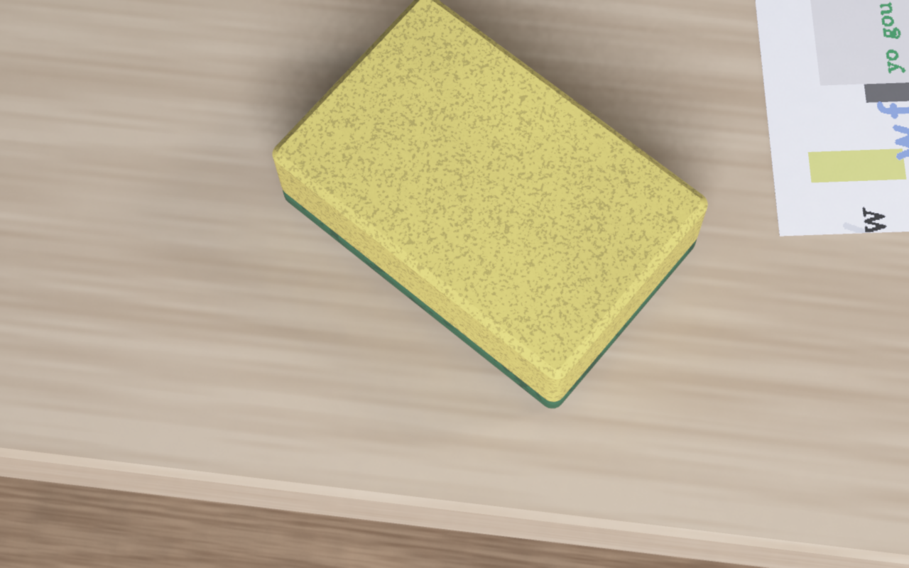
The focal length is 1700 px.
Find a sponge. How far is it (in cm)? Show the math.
Position in the image: (489, 198)
Endpoints: (341, 76), (638, 312)
Span in pixels = √((638 − 341)² + (312 − 76)²) = 379 px
Real span ≈ 10.0 cm
Depth = focal length × real span ÷ span in pixels = 1700 × 10.0 ÷ 379 = 44.9 cm
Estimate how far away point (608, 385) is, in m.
0.450
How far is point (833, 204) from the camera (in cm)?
46.6
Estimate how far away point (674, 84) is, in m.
0.479
